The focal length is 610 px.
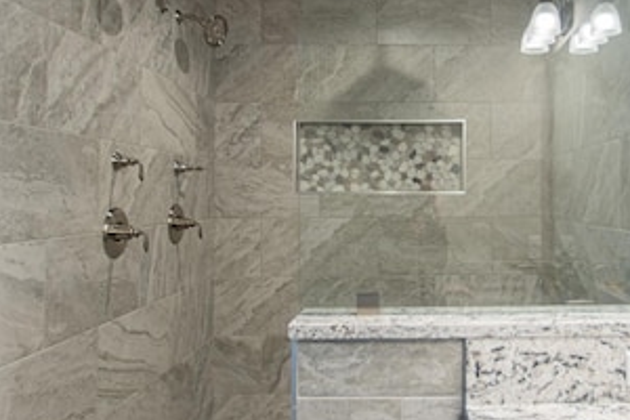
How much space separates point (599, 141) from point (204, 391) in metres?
2.54

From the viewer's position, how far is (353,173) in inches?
72.9

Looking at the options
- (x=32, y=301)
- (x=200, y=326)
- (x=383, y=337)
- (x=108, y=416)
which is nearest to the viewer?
(x=383, y=337)

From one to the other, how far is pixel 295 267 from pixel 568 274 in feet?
6.53

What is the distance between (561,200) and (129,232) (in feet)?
5.37

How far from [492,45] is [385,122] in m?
0.40

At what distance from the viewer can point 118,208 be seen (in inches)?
99.3

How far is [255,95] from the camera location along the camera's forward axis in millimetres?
3533

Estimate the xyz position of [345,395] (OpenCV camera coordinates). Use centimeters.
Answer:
(9, 46, 156)

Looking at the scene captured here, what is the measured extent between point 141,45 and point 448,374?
1.93m

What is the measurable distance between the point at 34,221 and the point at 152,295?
89cm

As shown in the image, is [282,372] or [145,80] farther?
[282,372]

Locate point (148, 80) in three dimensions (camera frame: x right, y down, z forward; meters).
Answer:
(-0.69, -0.56, 2.78)

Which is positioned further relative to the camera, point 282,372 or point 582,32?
point 282,372

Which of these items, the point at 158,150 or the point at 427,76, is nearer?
the point at 427,76

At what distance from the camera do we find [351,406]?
5.11 ft

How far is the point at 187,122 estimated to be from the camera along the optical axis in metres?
3.21

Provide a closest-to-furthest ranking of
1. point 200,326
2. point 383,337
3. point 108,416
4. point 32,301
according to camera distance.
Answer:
point 383,337 → point 32,301 → point 108,416 → point 200,326

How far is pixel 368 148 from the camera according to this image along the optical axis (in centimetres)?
183

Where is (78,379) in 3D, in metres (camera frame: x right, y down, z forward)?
(-0.75, 0.55, 2.26)

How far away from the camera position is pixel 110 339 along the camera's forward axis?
247 centimetres

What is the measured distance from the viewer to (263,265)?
3.55 metres

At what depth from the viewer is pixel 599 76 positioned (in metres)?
1.71
